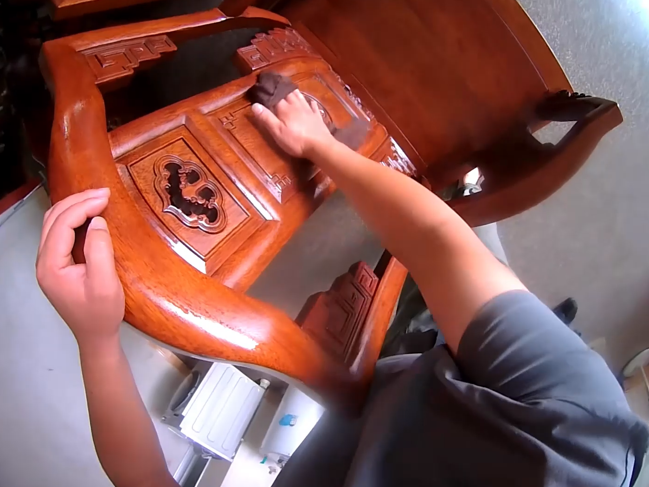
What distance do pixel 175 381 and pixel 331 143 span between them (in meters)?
2.897

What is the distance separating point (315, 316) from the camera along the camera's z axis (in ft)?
1.137

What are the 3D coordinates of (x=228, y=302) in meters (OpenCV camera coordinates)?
(-0.097, 0.059, 0.273)

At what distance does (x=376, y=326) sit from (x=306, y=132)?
305mm

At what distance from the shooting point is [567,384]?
0.114 m

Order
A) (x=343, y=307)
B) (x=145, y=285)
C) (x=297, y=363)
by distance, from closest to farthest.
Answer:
(x=145, y=285) → (x=297, y=363) → (x=343, y=307)

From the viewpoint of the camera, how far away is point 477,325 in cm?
19.4

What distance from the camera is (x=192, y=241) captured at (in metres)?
0.284

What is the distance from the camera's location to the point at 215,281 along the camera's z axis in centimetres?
27.7

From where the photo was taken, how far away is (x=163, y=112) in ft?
0.986

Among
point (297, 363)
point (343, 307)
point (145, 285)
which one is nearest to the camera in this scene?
point (145, 285)

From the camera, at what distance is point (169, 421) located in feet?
5.393

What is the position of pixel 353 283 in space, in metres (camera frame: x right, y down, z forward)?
(0.043, 0.059, 0.421)

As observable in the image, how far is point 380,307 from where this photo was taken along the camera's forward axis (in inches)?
17.43

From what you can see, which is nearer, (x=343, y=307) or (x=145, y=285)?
(x=145, y=285)

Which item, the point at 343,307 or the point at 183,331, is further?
the point at 343,307

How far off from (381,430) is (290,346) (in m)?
0.135

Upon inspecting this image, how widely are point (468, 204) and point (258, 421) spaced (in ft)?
7.082

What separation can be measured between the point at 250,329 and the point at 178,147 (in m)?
0.235

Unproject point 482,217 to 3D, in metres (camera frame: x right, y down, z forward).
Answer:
(0.289, -0.048, 0.468)

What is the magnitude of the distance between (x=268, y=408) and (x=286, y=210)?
2.022 meters

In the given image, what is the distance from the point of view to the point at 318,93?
1.729 ft
